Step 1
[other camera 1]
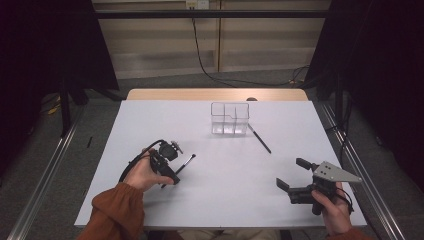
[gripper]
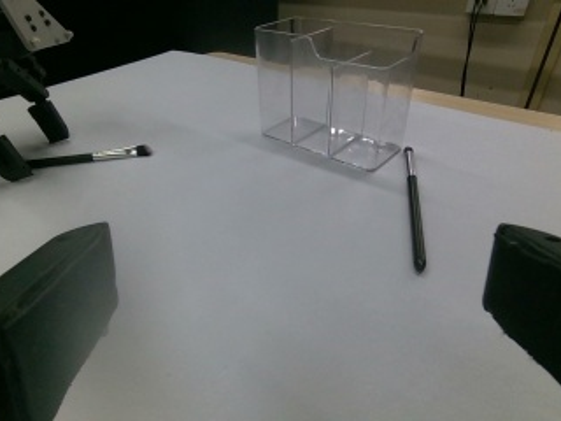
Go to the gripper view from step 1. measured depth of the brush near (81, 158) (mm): 346
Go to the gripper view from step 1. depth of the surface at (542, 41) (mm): 1231
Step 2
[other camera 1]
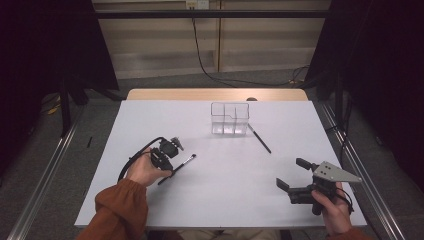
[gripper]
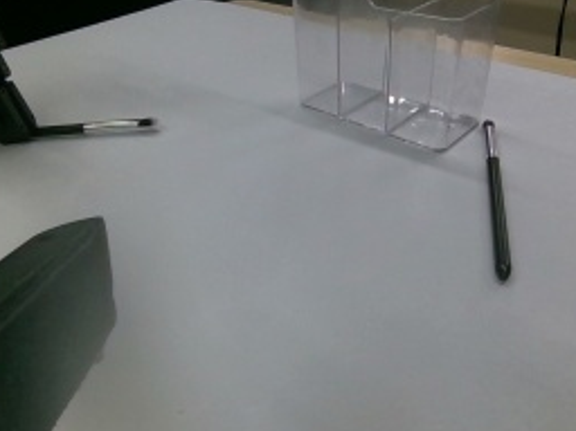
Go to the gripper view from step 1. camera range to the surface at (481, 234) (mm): 253
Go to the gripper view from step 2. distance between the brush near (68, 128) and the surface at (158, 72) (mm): 126
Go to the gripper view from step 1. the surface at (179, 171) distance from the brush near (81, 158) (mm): 99
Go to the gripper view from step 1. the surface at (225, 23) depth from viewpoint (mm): 1205
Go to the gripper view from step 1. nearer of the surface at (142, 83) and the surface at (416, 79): surface at (142, 83)
